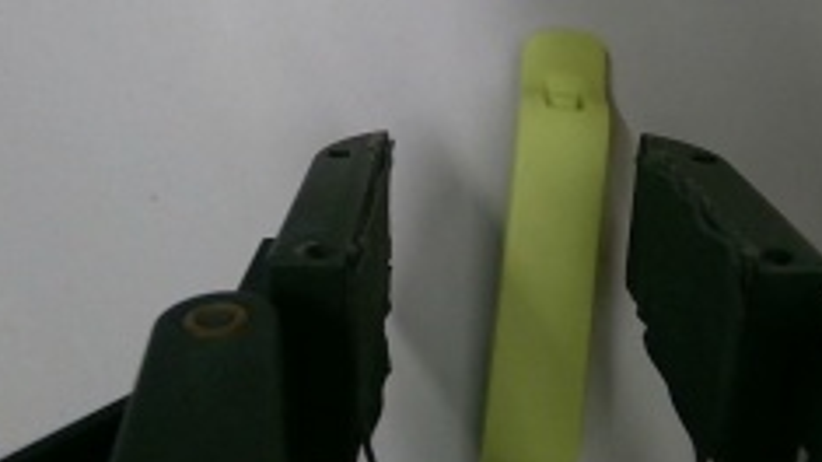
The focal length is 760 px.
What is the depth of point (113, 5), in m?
0.12
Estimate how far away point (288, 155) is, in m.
0.12
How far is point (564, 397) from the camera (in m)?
0.10
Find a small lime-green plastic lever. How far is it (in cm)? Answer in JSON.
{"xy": [547, 278], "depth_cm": 10.6}
